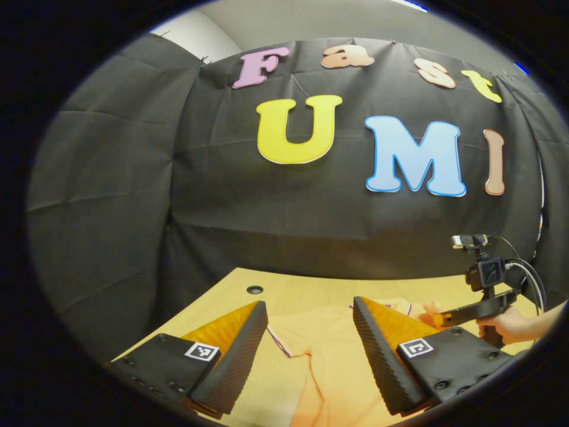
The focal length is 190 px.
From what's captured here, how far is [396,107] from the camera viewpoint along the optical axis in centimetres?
52.0

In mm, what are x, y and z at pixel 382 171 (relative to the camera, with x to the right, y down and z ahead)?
(319, -164, 556)

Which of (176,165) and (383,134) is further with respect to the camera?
(176,165)

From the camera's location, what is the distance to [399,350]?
0.053m

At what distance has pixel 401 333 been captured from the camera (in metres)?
0.070

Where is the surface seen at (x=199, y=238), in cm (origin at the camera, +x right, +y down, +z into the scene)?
(-38.5, 12.1, 78.7)

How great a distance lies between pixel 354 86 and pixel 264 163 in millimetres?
520

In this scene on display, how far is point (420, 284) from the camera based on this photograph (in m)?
0.500

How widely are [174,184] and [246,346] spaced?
0.929m

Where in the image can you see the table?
[225, 303]

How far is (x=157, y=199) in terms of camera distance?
2.507 feet

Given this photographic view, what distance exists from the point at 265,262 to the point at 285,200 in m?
0.278

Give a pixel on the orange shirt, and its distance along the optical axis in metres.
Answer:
[320,350], 0.290 metres

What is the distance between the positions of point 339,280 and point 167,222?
33.11 inches

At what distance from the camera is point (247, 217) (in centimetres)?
71.2

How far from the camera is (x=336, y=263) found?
63.0cm

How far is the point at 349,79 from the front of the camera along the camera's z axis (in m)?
0.567

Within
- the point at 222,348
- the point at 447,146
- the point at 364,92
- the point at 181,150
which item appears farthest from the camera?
the point at 181,150

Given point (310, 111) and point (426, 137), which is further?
point (310, 111)
